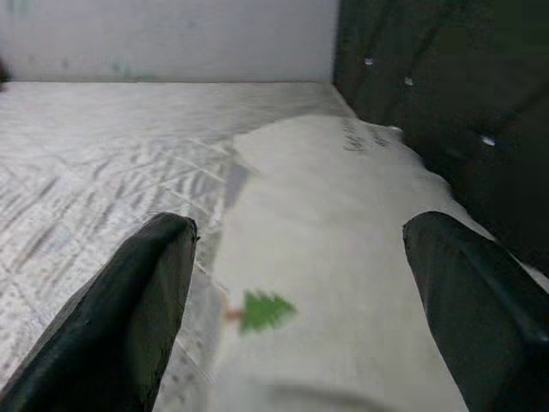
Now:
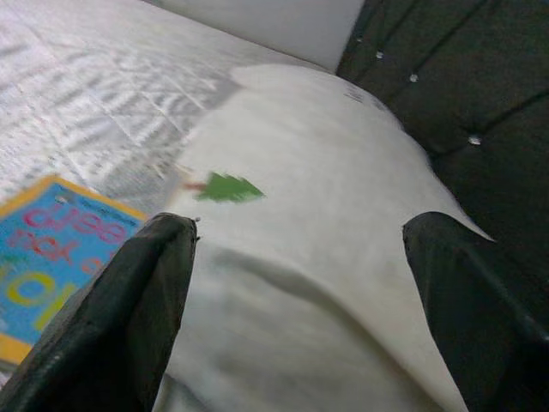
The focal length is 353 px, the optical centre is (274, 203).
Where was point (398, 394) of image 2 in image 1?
out of view
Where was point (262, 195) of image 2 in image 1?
[295, 311]
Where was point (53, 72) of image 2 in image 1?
[85, 195]
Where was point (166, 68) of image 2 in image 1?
[177, 147]
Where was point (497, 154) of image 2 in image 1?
[515, 156]
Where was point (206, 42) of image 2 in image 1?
[204, 102]
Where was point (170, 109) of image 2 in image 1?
[190, 192]
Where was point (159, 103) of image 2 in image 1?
[180, 189]
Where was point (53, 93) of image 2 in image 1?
[91, 217]
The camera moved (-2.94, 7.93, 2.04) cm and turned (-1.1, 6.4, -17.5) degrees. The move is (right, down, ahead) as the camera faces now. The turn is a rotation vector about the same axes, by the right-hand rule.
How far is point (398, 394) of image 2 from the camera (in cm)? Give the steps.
In image 1: out of view, so can't triangulate
Depth by eye ≈ 20.6 cm
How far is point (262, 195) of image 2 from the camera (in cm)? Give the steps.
In image 1: (295, 311)
Lens distortion: small
Corrected for the turn = (295, 311) rotated by (1.1, -6.4, 17.5) degrees = (224, 300)
Parallax in y = 300 - 195 = 105 px
Pixels from centre = 300 - 203 = 97 px
Depth = (focal length * move down - pixels from centre * move ahead) / parallax = (353 * 7.93 - 97 * 2.04) / 105 = (2799.29 - 197.88) / 105 = 2601.41 / 105 = 24.8 cm
